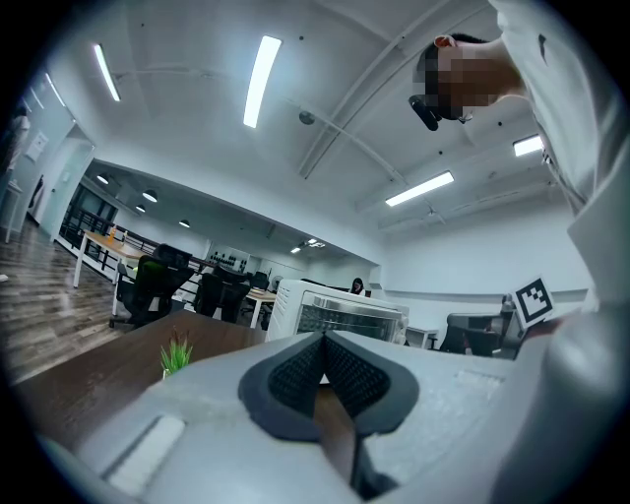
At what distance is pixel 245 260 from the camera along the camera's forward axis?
4.061 m

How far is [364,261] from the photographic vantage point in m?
3.770

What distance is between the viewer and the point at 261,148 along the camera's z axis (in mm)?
2515

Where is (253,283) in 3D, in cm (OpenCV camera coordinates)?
(-142.5, 69.5, 318.7)

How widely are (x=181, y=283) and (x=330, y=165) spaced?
2.950m

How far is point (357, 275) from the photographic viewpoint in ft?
14.543

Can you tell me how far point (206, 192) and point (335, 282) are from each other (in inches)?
170.30

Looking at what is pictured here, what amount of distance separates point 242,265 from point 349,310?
4.281m

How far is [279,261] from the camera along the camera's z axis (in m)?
4.437

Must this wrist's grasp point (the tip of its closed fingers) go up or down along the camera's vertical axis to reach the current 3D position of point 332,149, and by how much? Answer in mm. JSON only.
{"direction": "up", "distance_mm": 1833}

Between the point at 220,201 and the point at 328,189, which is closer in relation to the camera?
the point at 220,201

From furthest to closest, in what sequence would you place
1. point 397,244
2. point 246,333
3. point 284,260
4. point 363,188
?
point 284,260, point 397,244, point 363,188, point 246,333

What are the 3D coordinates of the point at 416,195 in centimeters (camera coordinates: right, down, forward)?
(154.9, -89.7, 194.9)

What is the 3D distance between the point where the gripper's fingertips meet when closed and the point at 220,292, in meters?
1.829

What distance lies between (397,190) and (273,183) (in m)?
2.462

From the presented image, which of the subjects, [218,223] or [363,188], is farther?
[218,223]

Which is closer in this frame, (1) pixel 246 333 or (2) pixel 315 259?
(1) pixel 246 333

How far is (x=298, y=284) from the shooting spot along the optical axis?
12.87 inches

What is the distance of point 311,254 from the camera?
4.808 metres

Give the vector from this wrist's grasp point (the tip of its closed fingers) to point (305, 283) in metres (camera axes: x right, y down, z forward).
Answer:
(-0.032, 0.014, 0.220)

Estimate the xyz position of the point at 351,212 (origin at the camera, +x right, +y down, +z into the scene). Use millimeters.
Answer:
(879, -1023, 3539)

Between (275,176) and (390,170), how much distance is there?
218.7 centimetres

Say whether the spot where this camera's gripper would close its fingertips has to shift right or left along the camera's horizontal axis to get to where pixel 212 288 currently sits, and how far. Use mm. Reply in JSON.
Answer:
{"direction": "left", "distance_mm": 1157}

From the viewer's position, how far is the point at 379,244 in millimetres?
3821

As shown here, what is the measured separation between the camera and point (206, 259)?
363.7cm

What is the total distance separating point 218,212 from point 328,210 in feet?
10.460

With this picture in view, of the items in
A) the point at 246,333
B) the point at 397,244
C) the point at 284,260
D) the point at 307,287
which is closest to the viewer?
the point at 307,287
